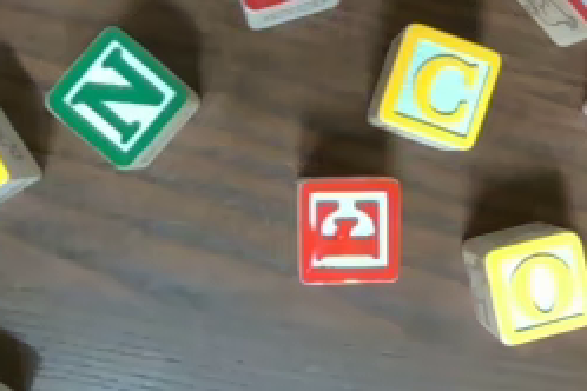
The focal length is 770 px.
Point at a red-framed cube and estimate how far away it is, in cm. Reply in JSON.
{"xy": [350, 206], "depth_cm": 22.2}
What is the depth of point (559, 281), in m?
0.230
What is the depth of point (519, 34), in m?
0.252
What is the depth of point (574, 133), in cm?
25.6
